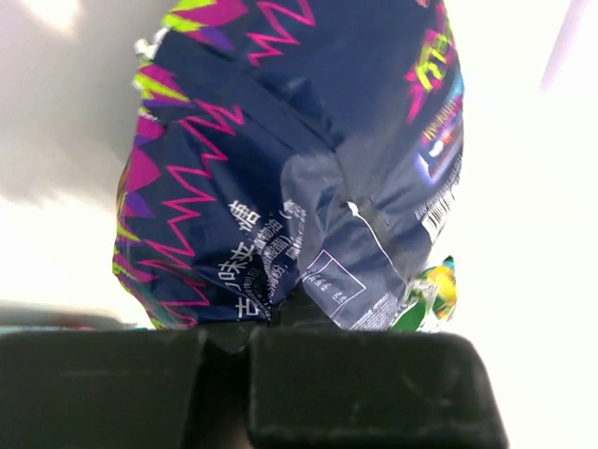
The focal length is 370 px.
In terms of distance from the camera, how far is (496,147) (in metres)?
0.367

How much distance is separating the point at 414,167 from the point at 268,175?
0.233 ft

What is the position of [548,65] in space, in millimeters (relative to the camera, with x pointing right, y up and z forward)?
(231, 147, 327)

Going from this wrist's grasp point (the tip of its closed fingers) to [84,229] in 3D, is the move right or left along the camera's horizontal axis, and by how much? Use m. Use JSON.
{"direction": "left", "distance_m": 0.068}

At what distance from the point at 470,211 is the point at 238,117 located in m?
0.414

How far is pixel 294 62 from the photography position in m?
0.106

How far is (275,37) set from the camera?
0.346 feet

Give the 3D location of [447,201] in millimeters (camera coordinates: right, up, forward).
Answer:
(75, 13, 176)

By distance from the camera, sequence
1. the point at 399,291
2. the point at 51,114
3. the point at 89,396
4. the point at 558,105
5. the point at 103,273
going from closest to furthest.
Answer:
1. the point at 89,396
2. the point at 51,114
3. the point at 103,273
4. the point at 399,291
5. the point at 558,105

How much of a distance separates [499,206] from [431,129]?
0.443m

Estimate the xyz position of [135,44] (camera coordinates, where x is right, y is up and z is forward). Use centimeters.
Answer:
(-4.4, 5.2, 10.3)

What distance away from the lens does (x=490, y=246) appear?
0.593m

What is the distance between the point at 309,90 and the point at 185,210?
50 mm

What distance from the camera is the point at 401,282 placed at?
17.1 cm

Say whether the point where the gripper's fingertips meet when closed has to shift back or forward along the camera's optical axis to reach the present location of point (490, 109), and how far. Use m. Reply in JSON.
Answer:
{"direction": "forward", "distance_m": 0.153}

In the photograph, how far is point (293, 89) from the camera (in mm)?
106

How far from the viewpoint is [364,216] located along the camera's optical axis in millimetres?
141

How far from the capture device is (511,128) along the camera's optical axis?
0.364 metres

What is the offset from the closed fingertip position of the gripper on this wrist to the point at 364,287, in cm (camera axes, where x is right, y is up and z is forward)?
(3.6, -0.8, 0.4)

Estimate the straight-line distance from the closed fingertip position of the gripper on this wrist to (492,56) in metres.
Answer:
0.222

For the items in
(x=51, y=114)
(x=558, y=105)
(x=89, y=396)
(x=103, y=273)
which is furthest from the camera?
(x=558, y=105)

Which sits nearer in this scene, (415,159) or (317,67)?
(317,67)

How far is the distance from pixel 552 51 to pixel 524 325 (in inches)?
21.31

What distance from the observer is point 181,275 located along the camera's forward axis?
10.8 centimetres

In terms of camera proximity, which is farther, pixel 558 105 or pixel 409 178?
pixel 558 105

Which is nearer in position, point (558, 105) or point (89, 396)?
point (89, 396)

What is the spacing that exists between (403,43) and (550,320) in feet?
2.178
